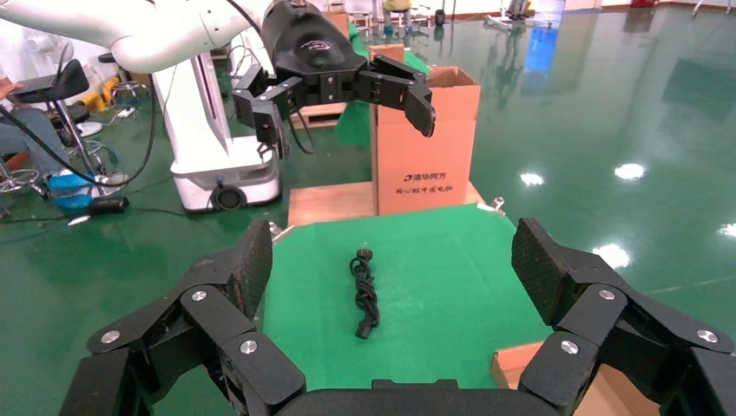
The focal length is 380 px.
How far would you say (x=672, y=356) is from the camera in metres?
0.088

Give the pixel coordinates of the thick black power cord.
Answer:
[364,290]

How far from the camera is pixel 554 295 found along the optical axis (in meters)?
0.116
